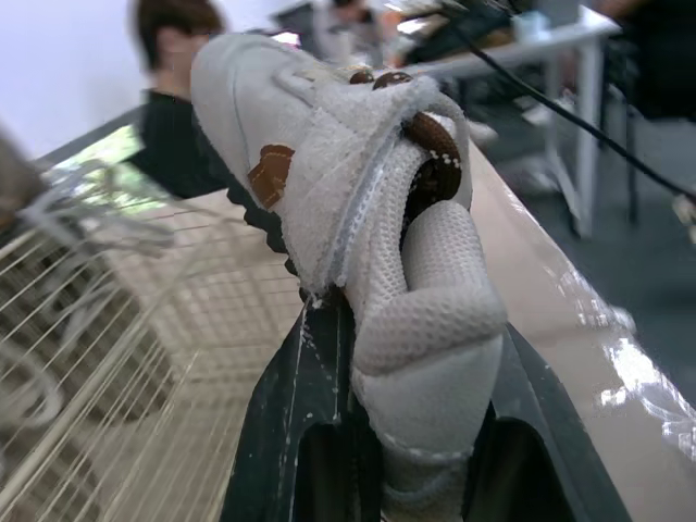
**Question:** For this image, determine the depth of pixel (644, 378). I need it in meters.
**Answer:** about 0.243 meters

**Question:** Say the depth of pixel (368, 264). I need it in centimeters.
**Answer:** about 6.2 centimeters

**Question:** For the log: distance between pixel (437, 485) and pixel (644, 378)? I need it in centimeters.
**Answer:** about 24.2 centimeters

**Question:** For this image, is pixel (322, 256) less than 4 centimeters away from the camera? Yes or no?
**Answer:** no

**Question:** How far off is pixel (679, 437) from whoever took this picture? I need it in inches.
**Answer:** about 8.4 inches

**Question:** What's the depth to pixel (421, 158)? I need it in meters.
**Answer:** about 0.067 meters

